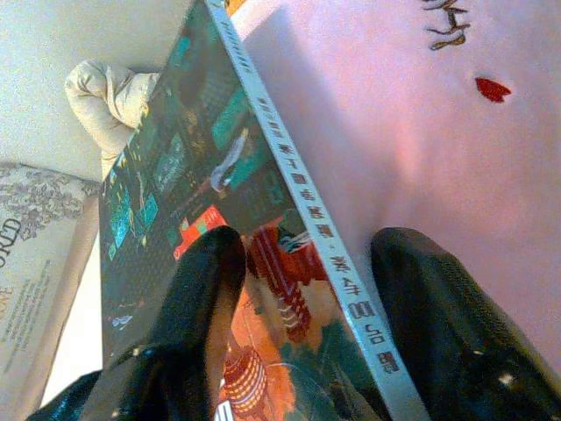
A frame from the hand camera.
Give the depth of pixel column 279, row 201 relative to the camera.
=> 0.102 metres.
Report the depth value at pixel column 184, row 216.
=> 0.150 metres.
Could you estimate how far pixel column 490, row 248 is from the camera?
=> 0.092 metres.
